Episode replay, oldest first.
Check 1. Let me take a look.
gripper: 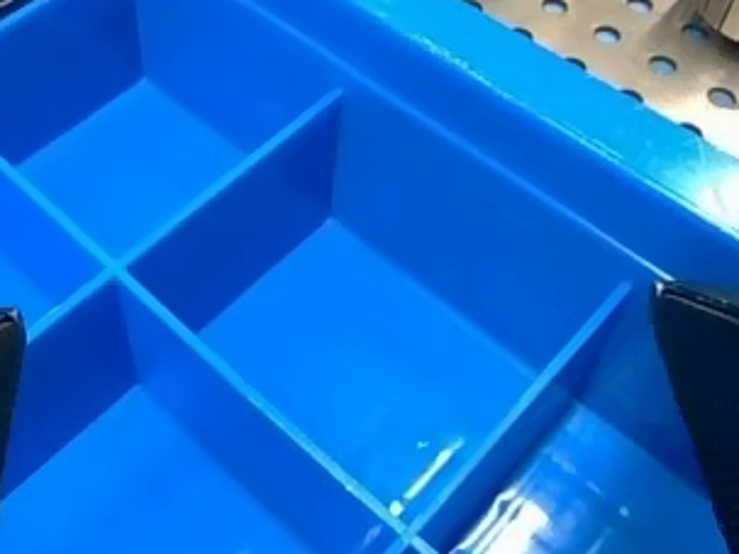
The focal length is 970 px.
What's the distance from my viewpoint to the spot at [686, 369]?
Close to 4.1 inches.

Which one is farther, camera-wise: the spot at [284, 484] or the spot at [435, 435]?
The spot at [435, 435] is further away.

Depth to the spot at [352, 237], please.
8.1 inches.

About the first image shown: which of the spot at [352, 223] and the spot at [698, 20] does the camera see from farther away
I think the spot at [698, 20].

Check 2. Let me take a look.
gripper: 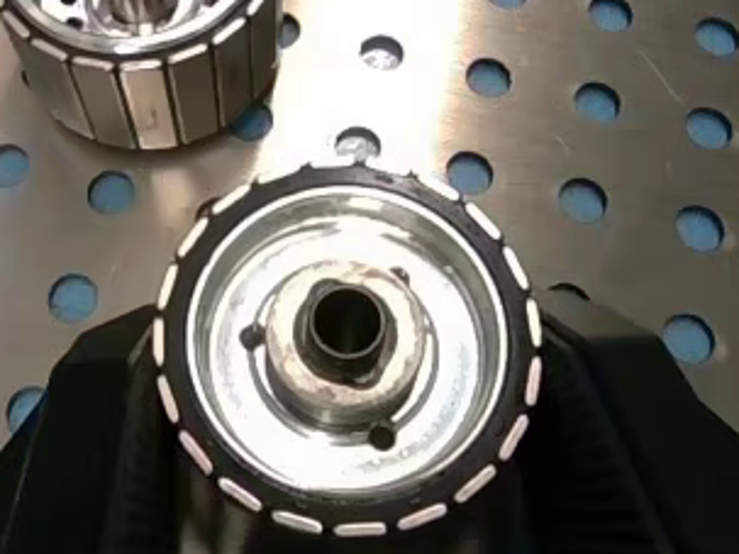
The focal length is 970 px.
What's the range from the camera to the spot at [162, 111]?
Estimated at 4.7 inches.

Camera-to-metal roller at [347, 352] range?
I'd say 3.7 inches.

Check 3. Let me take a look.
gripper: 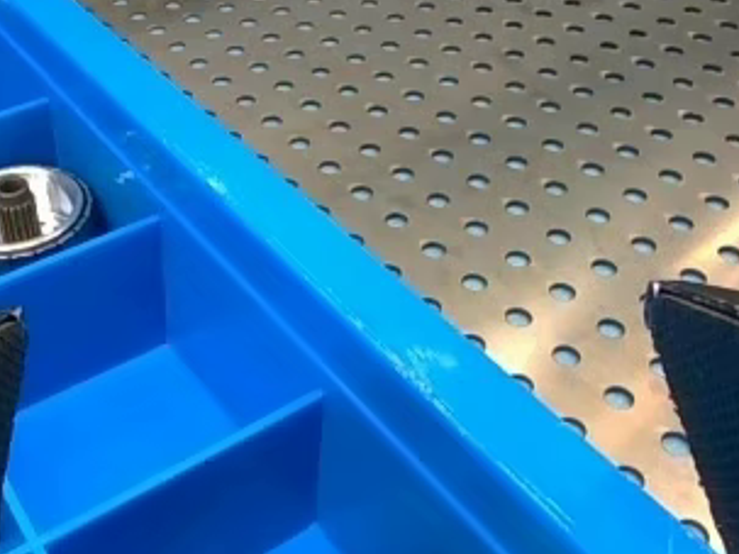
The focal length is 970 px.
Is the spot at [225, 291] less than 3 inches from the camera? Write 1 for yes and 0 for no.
0

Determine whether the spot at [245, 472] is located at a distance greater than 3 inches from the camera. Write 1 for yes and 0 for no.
1

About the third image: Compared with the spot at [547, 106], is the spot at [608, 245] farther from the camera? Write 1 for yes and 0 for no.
0

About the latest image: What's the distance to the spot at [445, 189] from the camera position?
10.9 inches, roughly.

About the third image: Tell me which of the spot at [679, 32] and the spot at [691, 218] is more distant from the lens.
I think the spot at [679, 32].

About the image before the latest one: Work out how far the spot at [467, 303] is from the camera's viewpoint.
4.0 inches from the camera.

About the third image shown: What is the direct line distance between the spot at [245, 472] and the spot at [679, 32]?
Close to 10.7 inches.

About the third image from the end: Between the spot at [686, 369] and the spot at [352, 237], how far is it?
Somewhere around 4.3 inches.

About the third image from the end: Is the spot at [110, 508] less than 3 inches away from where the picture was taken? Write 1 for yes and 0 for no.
0

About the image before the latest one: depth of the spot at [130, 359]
I'd estimate 3.7 inches.

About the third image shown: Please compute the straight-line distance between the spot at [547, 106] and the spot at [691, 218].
approx 2.5 inches

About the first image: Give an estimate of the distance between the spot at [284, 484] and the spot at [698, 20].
About 7.6 inches apart.

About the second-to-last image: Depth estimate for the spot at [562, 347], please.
I'd say 3.7 inches.

